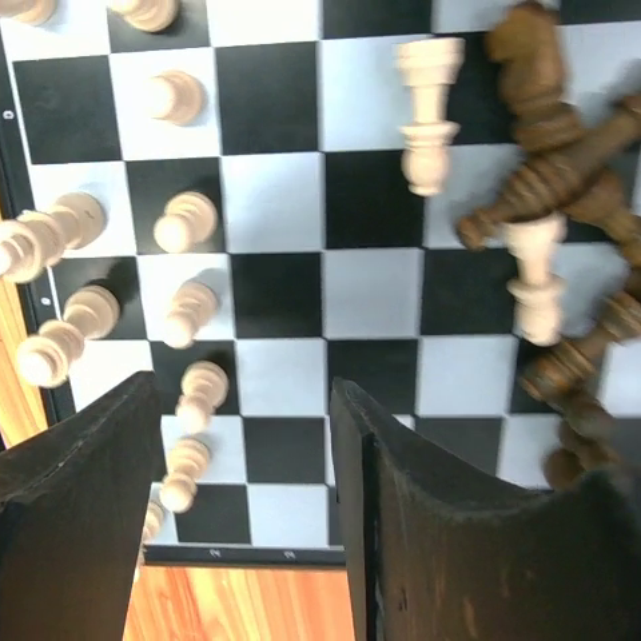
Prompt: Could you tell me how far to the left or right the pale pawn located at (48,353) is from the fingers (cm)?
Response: Should be 5.5 cm to the left.

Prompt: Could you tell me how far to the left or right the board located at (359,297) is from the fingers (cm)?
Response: Should be 3.8 cm to the right.

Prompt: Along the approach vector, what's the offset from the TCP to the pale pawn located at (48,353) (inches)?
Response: Around 0.5 in to go.

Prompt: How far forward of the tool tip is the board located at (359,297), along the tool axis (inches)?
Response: The board located at (359,297) is 1.9 in ahead.

